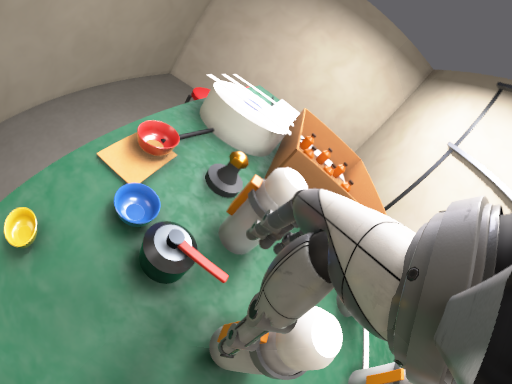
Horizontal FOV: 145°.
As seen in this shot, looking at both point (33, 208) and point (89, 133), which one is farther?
point (89, 133)

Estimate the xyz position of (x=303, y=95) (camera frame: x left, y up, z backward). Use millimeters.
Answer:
(-643, 1305, -2468)

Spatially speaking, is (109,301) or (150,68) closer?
(109,301)

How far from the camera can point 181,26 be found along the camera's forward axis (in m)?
1.98

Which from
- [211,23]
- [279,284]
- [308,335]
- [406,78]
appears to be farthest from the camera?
[211,23]

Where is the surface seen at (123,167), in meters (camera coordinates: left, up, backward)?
(0.287, 0.053, -0.370)

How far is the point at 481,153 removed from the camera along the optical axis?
0.73m

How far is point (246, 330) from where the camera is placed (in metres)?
0.10

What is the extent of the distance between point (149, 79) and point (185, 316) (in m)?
2.94

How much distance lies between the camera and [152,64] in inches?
84.44

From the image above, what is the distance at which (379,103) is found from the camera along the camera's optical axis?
2.21 m

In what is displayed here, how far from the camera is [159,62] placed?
2.24 meters

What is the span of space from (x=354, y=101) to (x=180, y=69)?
2.64m

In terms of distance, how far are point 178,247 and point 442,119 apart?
7.415 feet

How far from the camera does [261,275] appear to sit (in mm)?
422

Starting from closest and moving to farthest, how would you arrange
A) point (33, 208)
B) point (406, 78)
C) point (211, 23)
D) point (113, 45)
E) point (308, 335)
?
1. point (308, 335)
2. point (33, 208)
3. point (113, 45)
4. point (406, 78)
5. point (211, 23)

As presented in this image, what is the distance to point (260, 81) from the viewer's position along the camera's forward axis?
8.218 ft

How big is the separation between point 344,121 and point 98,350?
3.00m

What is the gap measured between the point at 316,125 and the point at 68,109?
2.08m

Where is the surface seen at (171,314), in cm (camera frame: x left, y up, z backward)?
(13.6, -19.7, -26.3)

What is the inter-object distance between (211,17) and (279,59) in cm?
122.4

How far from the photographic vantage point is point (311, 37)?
2002 millimetres

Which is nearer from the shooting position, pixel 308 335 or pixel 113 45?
pixel 308 335
